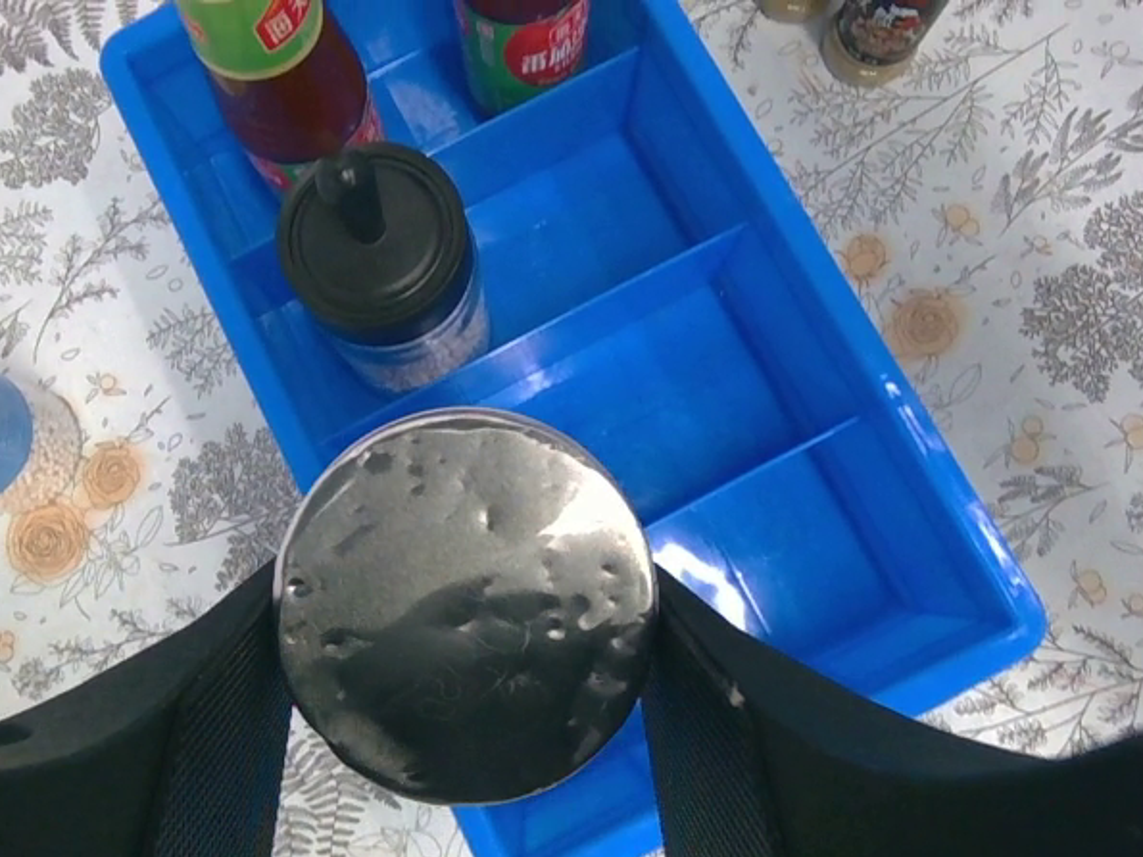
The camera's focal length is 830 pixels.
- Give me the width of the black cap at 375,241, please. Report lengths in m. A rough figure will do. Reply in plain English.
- Around 0.06 m, I'd say.
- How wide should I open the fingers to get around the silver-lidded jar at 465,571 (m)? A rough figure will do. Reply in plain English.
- Somewhere near 0.05 m.
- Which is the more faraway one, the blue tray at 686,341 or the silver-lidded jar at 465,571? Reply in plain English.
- The blue tray sits farther back.
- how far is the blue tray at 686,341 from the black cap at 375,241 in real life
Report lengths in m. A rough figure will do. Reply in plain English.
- Best guess: 0.16 m.
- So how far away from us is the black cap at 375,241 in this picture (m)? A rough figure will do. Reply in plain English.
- 0.26 m.
